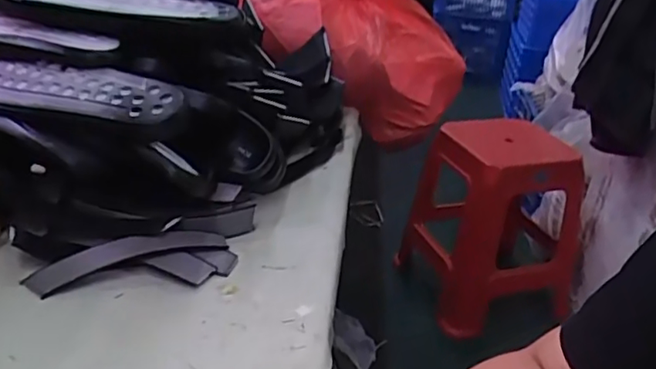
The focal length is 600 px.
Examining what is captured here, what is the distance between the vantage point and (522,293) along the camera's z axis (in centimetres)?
156.5

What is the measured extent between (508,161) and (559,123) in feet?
1.273

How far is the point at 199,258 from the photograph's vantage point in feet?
1.940

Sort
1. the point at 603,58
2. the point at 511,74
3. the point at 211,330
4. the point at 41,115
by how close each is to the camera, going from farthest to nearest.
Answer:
the point at 511,74, the point at 603,58, the point at 41,115, the point at 211,330

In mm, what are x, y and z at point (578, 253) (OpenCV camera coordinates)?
(673, 186, 1615)

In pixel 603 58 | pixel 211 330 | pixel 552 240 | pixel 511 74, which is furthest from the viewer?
pixel 511 74

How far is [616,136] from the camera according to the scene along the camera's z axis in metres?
1.300

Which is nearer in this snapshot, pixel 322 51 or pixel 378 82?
pixel 322 51

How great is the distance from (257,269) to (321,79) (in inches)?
15.56

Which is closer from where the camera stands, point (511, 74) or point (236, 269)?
point (236, 269)

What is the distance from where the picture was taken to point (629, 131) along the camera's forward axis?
1.246 metres

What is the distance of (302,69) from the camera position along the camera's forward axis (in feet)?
2.849

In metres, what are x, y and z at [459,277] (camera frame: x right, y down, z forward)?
(0.327, 0.231, 1.491)

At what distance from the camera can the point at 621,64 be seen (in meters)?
1.196

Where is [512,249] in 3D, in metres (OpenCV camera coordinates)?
(0.544, 0.192, 1.768)

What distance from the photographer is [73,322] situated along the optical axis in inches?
20.58

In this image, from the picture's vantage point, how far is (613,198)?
1516mm

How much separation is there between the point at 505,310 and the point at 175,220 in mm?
1170

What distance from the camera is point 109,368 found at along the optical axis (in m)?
0.471

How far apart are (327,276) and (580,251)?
47.74 inches

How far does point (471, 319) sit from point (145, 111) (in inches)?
46.69

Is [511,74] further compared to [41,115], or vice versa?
[511,74]

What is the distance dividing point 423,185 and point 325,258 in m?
1.097
